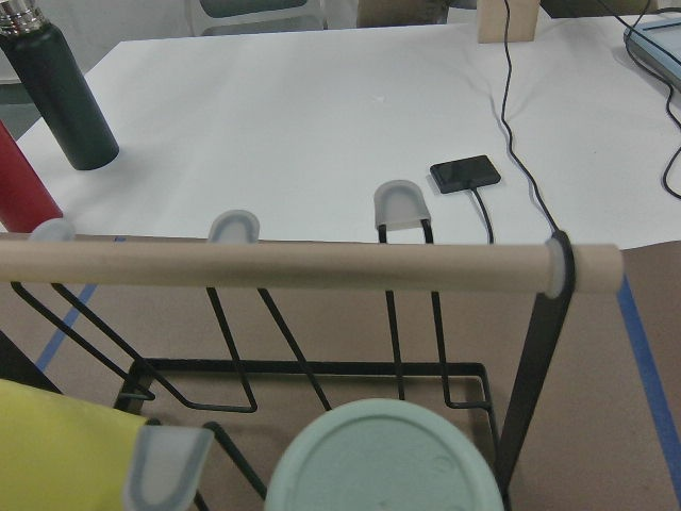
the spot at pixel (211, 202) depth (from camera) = 627mm
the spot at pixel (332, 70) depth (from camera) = 846mm
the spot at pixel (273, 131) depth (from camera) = 729mm
